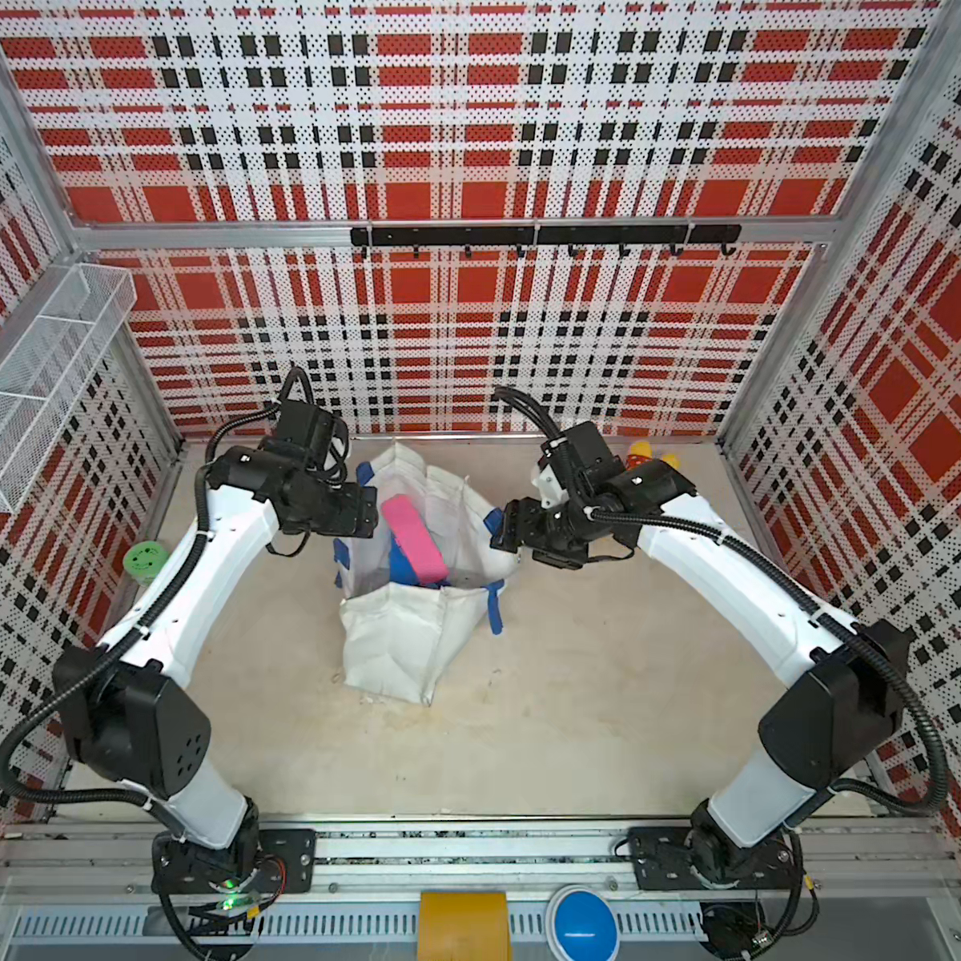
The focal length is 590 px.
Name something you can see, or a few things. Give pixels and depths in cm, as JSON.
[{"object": "black hook rail", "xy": [564, 240], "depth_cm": 90.9}]
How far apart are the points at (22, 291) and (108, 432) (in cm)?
28.3
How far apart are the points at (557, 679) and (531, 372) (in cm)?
59.6
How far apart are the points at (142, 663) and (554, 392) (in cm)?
97.3
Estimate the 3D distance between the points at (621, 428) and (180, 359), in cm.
90.4
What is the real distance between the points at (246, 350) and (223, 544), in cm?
70.1
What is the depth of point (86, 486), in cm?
97.9
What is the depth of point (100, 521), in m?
1.018
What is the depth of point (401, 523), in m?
0.990
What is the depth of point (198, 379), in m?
1.161
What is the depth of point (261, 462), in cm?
56.6
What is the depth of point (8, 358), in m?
0.741
